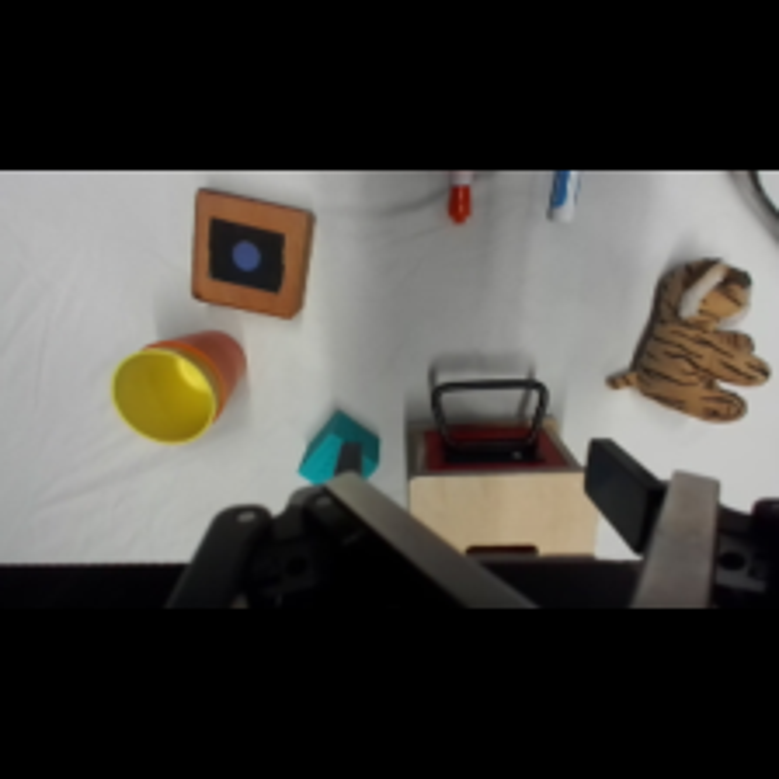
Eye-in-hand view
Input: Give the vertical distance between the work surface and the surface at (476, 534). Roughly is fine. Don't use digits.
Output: Twelve centimetres
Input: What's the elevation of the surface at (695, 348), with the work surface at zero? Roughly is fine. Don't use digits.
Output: Five centimetres
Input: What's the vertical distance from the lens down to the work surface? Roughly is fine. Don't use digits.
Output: Forty centimetres
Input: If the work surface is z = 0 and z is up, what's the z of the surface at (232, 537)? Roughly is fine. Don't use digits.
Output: Thirty-three centimetres
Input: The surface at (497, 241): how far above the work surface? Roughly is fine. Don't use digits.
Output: Zero centimetres
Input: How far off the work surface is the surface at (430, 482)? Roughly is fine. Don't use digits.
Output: Eleven centimetres
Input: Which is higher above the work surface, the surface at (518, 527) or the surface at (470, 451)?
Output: The surface at (518, 527)
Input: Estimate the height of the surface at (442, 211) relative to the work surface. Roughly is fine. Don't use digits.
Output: Zero centimetres
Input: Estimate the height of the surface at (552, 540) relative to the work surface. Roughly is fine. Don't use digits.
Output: Twelve centimetres
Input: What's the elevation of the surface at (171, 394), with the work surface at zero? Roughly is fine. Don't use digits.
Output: Four centimetres
